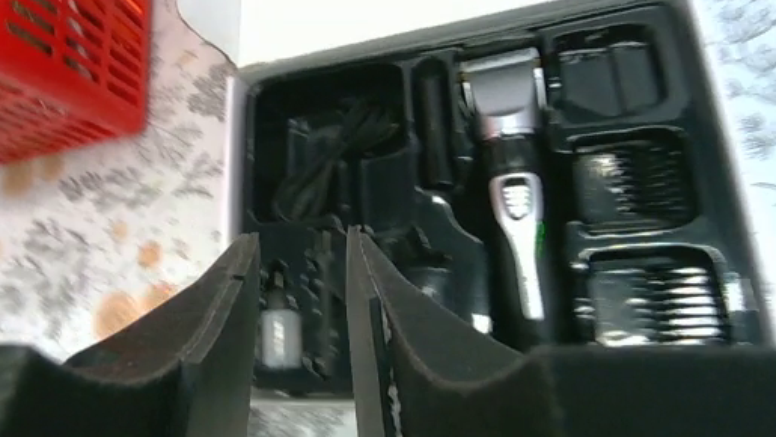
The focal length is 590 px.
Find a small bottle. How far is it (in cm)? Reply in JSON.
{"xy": [282, 351], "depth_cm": 33.6}
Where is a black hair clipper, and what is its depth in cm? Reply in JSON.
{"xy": [504, 88], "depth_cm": 33.9}
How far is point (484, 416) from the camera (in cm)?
4.3
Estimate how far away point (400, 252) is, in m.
0.333
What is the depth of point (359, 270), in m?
0.118
